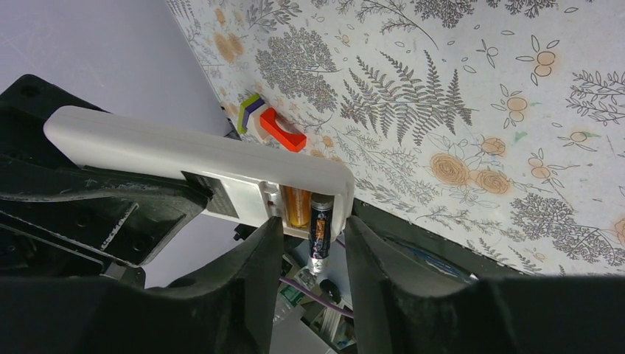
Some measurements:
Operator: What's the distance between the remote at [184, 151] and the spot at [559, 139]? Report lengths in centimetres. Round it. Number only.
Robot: 24
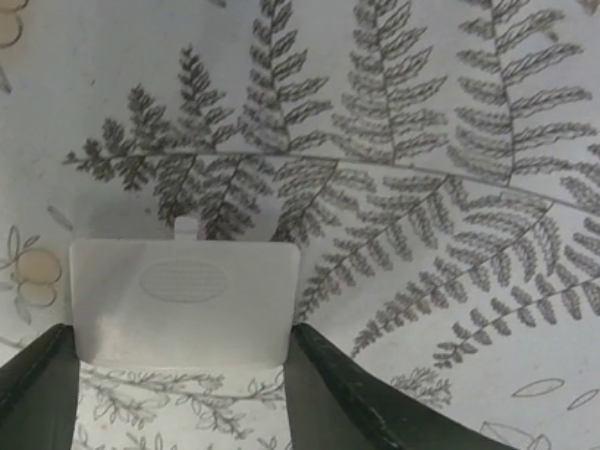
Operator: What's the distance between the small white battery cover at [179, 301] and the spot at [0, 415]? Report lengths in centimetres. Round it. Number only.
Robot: 6
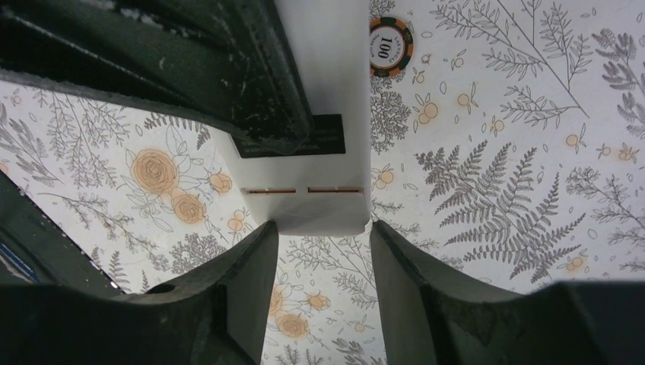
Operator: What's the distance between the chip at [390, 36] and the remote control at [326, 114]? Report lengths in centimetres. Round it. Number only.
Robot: 16
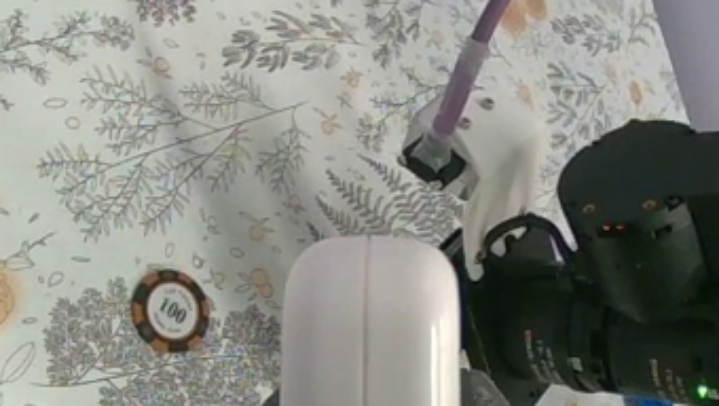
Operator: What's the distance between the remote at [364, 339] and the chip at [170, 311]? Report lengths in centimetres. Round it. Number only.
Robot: 36
